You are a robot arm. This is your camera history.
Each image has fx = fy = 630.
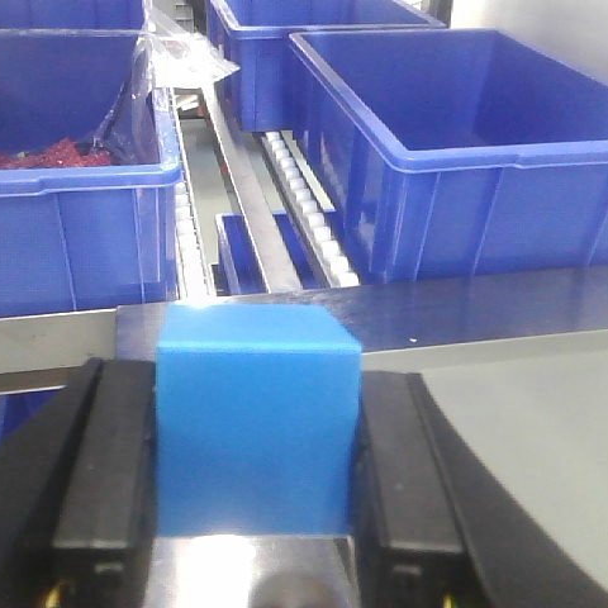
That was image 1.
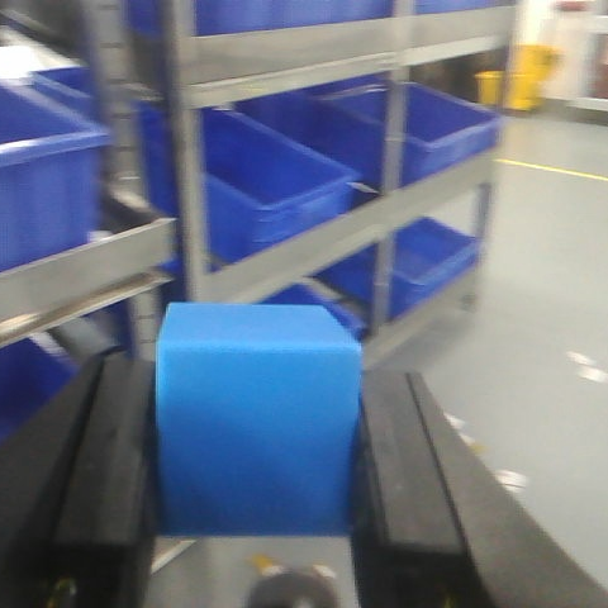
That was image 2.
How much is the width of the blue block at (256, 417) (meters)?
0.032 m.
